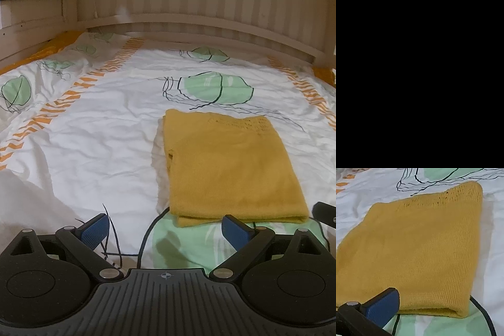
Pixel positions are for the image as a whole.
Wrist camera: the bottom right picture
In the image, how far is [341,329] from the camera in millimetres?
88

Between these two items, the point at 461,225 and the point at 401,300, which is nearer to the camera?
the point at 401,300

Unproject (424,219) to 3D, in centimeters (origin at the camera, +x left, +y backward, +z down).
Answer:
(-0.5, -29.3, -4.4)

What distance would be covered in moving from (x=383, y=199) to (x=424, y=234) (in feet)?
0.851

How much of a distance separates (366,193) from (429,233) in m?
0.355

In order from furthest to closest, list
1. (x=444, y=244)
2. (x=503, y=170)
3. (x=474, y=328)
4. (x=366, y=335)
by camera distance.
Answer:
(x=503, y=170)
(x=444, y=244)
(x=474, y=328)
(x=366, y=335)

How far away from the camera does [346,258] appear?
28.4 cm

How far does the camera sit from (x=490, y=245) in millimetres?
238

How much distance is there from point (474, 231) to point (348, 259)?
0.549ft

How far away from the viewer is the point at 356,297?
0.232 metres

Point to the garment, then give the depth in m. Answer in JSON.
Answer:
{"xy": [416, 250], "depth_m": 0.246}

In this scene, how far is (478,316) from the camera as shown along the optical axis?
17.7 centimetres

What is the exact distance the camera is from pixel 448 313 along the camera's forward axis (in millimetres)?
190

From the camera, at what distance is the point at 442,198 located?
32.1 centimetres

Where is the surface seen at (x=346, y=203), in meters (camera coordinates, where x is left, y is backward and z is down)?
(0.196, -0.537, -0.123)

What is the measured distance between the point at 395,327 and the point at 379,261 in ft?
0.278

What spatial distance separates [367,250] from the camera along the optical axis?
0.924ft

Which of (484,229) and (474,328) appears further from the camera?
(484,229)
